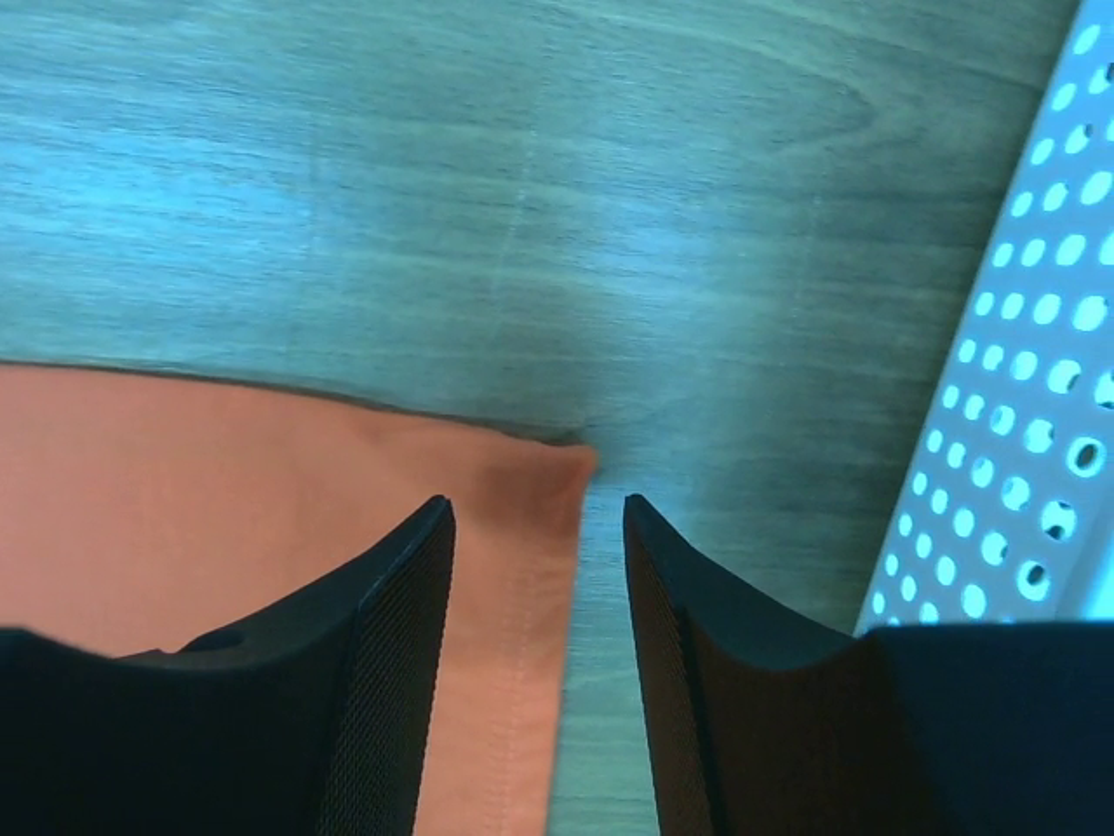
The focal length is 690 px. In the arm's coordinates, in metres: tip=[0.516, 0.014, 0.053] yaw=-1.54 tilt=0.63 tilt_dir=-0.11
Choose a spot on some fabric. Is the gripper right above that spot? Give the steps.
Fabric: pixel (167, 505)
Where the gripper would land: (529, 472)
Gap right in the picture ≈ -0.089 m
Gap up in the picture ≈ -0.004 m
Picture right, in the arm's axes = (cos(yaw), sin(yaw)) = (cos(-1.54), sin(-1.54)) = (0.031, -1.000)
Picture up, in the arm's axes = (-sin(yaw), cos(yaw)) = (1.000, 0.031)
Move = gap right · picture right + gap up · picture up = -0.089 · (0.031, -1.000) + (-0.004) · (1.000, 0.031) = (-0.007, 0.089) m
Target = tip + move = (0.516, 0.014) + (-0.007, 0.089) = (0.509, 0.103) m
Length of the move = √((-0.007)² + 0.089²) = 0.089 m
Lined up (within 0.02 m)? 0.089 ≥ 0.02, so no
